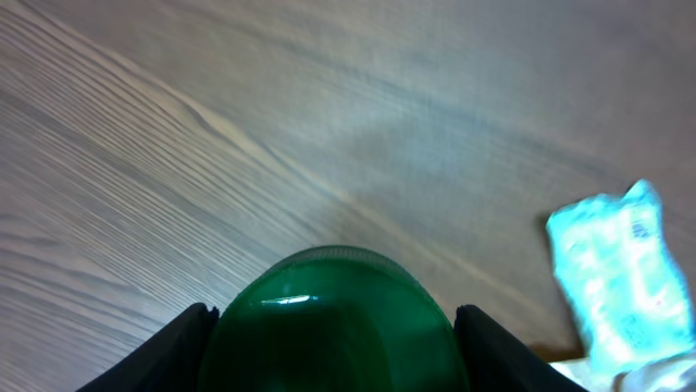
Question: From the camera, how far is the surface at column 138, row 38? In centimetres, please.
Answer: 27.9

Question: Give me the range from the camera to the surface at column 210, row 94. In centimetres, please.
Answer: 27.9

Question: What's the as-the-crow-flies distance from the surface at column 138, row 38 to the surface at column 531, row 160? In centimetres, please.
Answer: 32.2

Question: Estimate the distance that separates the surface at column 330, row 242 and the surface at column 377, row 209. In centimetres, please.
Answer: 4.6

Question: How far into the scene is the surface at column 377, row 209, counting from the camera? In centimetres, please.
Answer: 27.8

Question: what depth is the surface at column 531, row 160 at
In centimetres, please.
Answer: 26.8

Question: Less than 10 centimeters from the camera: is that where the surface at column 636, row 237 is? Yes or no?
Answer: no

